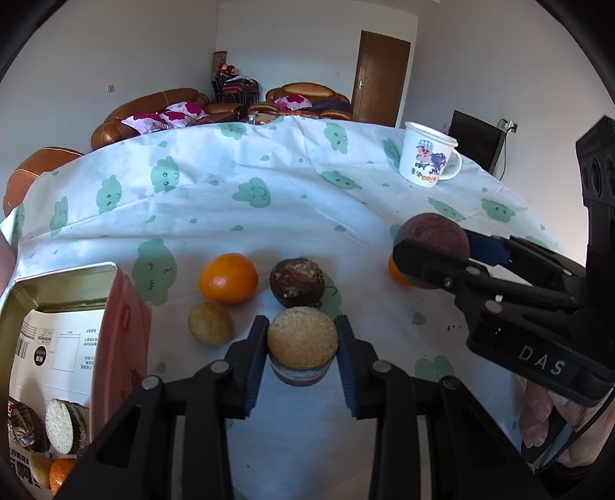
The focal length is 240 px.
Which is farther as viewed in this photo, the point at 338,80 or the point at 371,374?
the point at 338,80

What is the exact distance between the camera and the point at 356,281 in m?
0.182

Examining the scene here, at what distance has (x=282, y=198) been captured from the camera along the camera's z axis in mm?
262

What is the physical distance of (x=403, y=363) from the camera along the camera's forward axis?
13.4cm

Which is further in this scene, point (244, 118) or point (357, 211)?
point (244, 118)

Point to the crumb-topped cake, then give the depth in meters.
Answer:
(303,343), 0.100 meters

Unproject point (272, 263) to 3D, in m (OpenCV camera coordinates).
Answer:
(-0.023, 0.000, 0.187)

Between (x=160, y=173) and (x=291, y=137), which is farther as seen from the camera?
(x=291, y=137)

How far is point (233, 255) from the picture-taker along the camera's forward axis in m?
0.152

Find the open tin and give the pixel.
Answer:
[58, 277]

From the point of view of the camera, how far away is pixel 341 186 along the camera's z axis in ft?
0.960

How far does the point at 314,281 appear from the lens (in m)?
0.154

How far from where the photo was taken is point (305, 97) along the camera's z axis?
2867 millimetres

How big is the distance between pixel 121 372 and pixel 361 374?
4.52 inches

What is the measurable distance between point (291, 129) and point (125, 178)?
264mm

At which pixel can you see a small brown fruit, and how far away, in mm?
[210,322], 124 mm

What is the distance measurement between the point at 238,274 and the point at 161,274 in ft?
0.251

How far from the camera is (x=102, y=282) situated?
0.117 m

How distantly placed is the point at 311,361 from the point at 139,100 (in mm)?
3097

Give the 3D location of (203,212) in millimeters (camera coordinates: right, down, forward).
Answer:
(-104, -55, 232)
